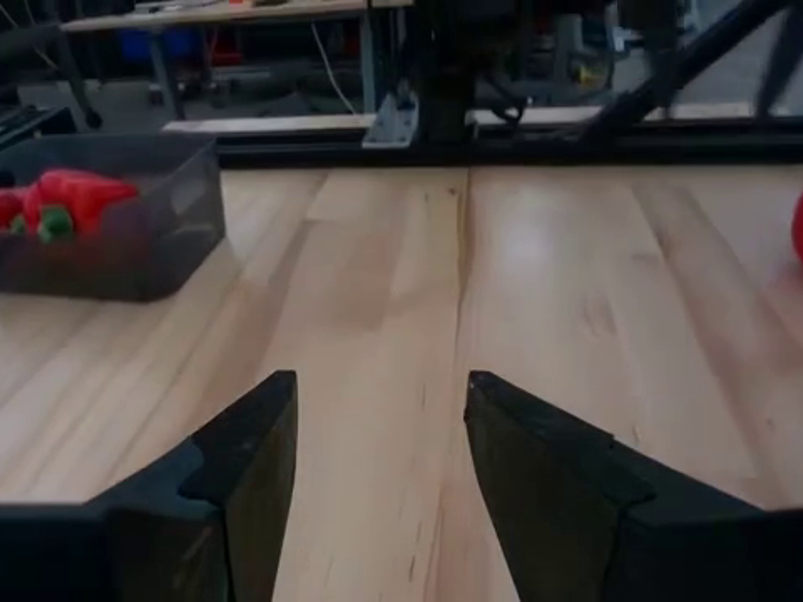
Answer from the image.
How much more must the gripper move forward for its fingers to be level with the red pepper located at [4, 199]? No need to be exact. 13 inches
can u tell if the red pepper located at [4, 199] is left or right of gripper left
